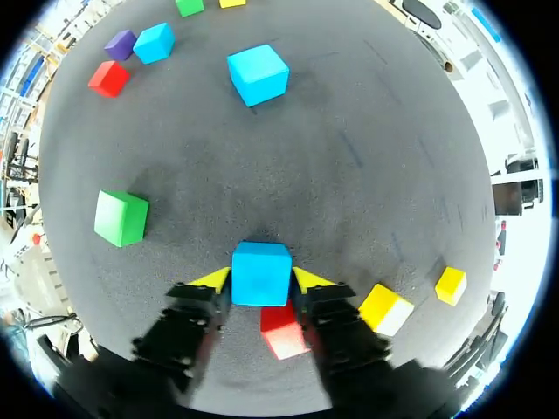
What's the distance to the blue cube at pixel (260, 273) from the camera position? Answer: Its depth is about 8.7 cm.
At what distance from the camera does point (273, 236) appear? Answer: It's 11.9 cm away.
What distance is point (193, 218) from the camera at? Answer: The camera is 11.8 cm from point (193, 218).
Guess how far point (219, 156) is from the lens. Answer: Its depth is about 11.9 cm.
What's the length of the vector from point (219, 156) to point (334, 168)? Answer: 7.9 cm or so.
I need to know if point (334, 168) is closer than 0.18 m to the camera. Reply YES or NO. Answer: YES
